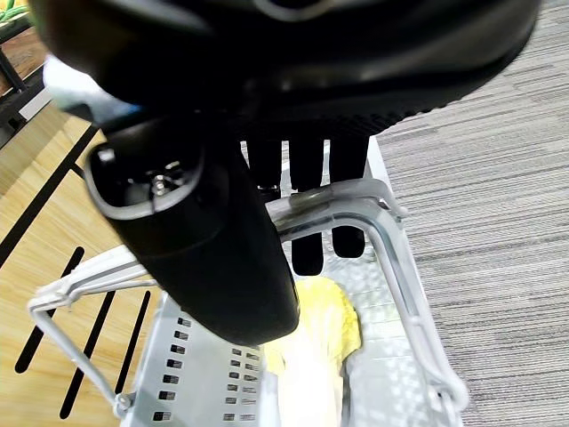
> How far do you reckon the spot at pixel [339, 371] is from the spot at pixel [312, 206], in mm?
~276 mm
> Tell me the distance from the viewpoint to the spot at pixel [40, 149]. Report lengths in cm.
~42.9 cm
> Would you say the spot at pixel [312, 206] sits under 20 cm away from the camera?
Yes
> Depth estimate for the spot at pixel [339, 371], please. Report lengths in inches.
~12.1 in
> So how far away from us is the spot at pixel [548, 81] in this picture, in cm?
~88.5 cm
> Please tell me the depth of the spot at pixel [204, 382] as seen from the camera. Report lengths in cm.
~28.3 cm
